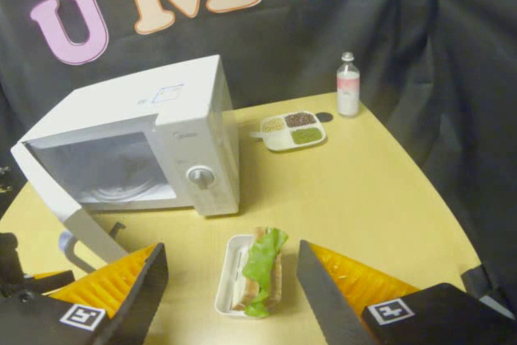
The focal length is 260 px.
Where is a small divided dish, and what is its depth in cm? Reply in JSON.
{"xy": [292, 130], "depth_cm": 65.7}
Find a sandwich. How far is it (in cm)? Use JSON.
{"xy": [260, 265], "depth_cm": 26.5}
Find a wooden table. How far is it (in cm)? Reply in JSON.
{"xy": [360, 199], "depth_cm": 44.0}
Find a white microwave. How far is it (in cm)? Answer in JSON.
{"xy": [163, 124], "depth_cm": 36.3}
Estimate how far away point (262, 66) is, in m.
0.755
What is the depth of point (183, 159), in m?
0.401
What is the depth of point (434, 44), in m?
0.646
